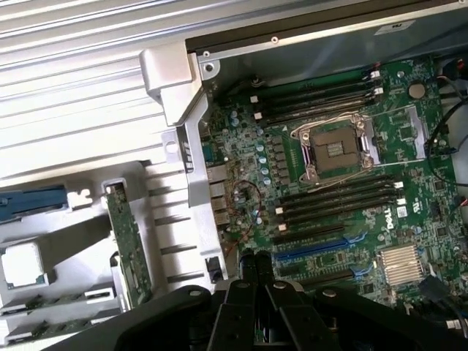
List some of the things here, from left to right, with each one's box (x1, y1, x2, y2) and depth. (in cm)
- blue plastic part: [0, 186, 68, 222]; 26.4 cm
- white square part: [1, 242, 45, 287]; 23.1 cm
- green circuit board card: [106, 184, 151, 308]; 32.5 cm
- metal computer case: [140, 0, 468, 278]; 20.8 cm
- green computer motherboard: [202, 57, 468, 306]; 35.9 cm
- blue plastic part: [274, 238, 350, 261]; 35.6 cm
- silver heat sink: [381, 244, 423, 286]; 35.6 cm
- white square part: [396, 205, 407, 218]; 36.1 cm

